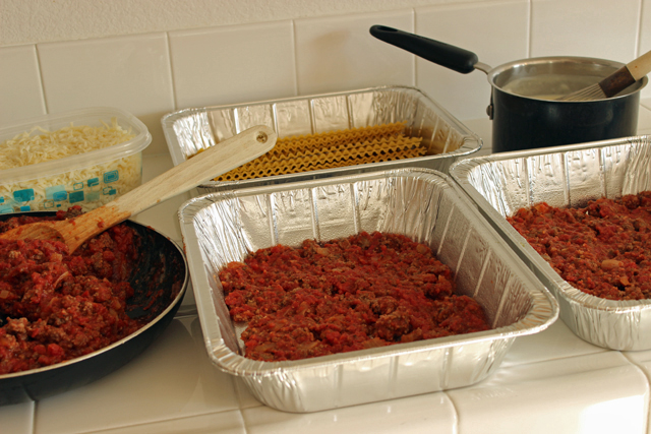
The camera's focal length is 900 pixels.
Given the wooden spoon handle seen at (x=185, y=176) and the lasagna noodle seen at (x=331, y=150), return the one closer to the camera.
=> That's the wooden spoon handle.
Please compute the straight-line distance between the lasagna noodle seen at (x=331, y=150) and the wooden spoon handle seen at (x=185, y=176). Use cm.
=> They're about 22.5 cm apart.
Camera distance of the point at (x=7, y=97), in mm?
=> The camera is 964 mm from the point at (x=7, y=97).
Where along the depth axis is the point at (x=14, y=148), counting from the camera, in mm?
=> Maybe 837 mm.
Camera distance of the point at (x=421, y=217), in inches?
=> About 32.2 in from the camera.
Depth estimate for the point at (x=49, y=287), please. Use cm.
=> The point at (x=49, y=287) sits about 68.7 cm away.
